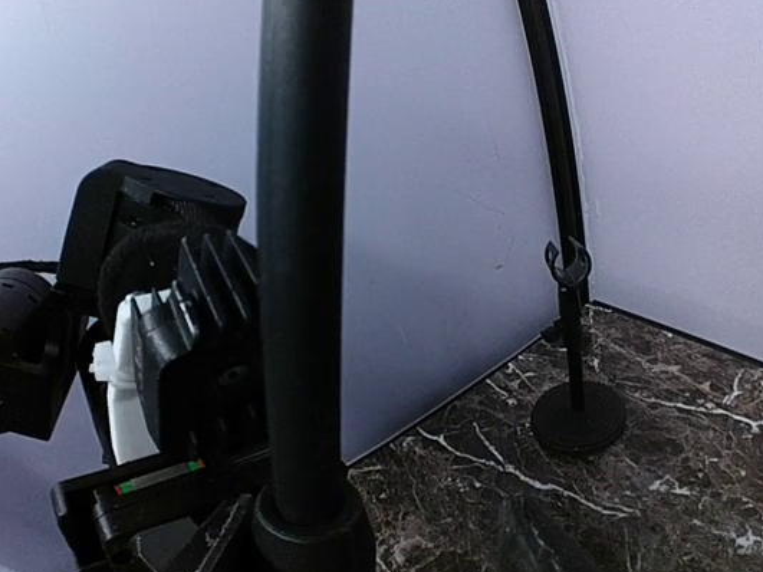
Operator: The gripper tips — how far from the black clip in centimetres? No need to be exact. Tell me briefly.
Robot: 37 centimetres.
